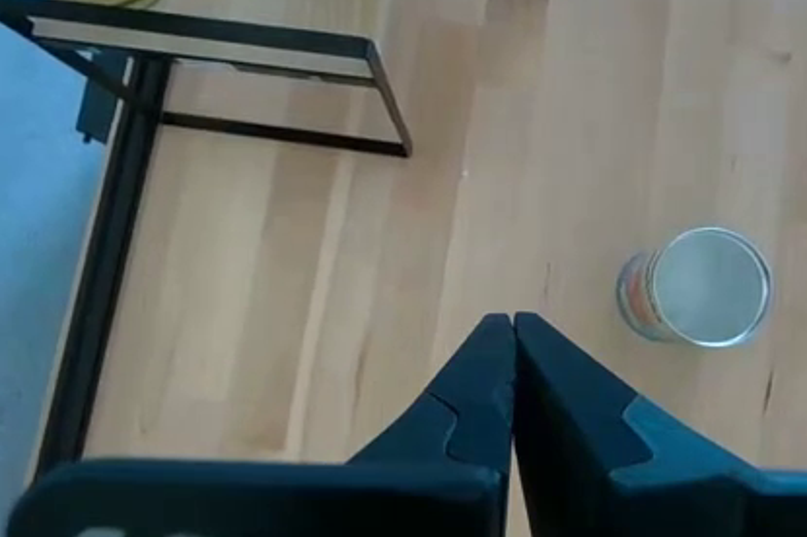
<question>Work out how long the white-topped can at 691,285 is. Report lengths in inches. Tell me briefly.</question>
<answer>That's around 3.9 in.</answer>
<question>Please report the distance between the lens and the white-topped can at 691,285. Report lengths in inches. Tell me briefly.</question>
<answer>The depth is 14.2 in.</answer>
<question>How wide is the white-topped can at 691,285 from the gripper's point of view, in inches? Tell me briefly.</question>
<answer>About 2.5 in, judging by the image.</answer>
